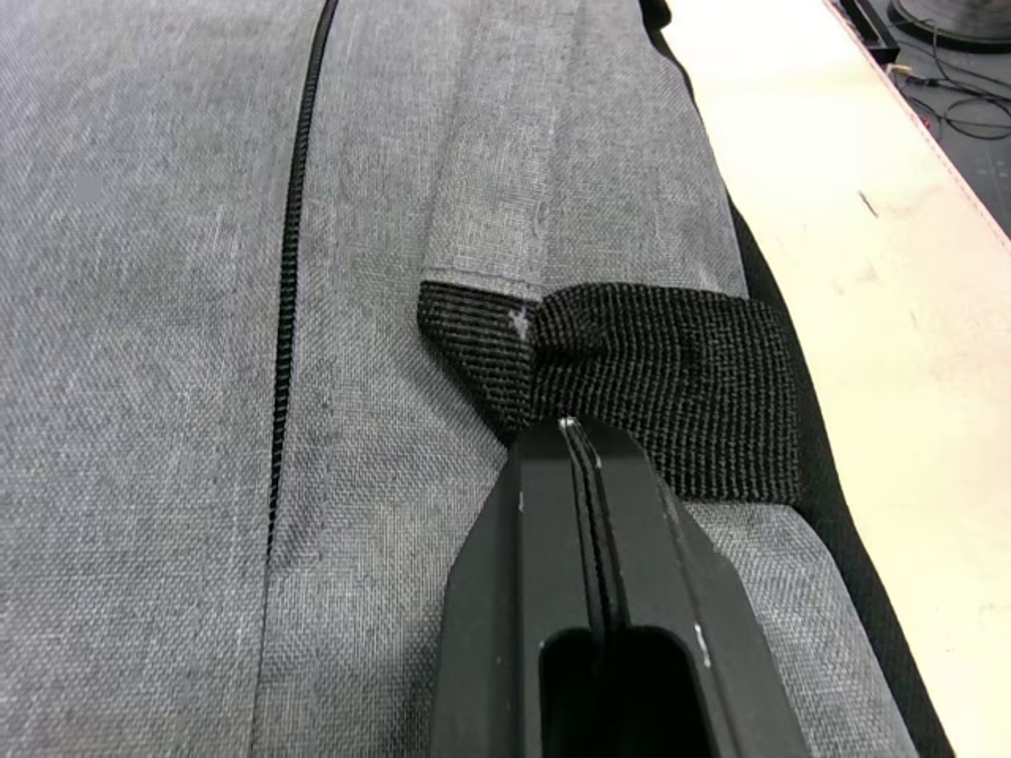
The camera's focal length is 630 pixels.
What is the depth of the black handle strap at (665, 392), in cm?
10.7
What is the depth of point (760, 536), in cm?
9.7
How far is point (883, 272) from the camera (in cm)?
16.7
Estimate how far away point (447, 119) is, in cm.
12.8
